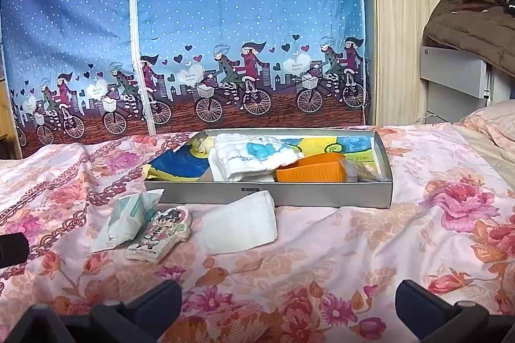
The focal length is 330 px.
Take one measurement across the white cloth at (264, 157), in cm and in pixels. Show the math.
Physical size ≈ 13.4 cm
Edge pixels: (208, 157), (301, 157)
Size in pixels = 301 - 208 = 93 px
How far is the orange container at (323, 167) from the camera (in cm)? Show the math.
Physical size ≈ 8.8 cm
Edge pixels: (277, 169), (343, 167)
Size in pixels = √((343 - 277)² + (169 - 167)²) = 66 px
Distance from the camera = focal length × physical size / size in pixels = 330 × 8.8 / 66 = 44.0 cm
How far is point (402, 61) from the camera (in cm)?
107.8
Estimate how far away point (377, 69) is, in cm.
110.2
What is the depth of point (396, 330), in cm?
24.2
